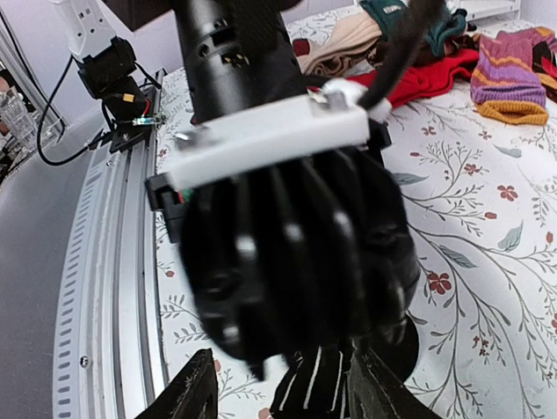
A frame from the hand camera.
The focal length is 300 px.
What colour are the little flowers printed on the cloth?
The little flowers on the cloth are red.
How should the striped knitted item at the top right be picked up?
Grip a thick fold of the fabric gently and lift it slowly, so the knit doesn't snag or stretch.
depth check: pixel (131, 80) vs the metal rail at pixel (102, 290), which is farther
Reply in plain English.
Between pixel (131, 80) and the metal rail at pixel (102, 290), the object deeper in the scene is pixel (131, 80).
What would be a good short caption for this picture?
Robot arms at a table of knitwear
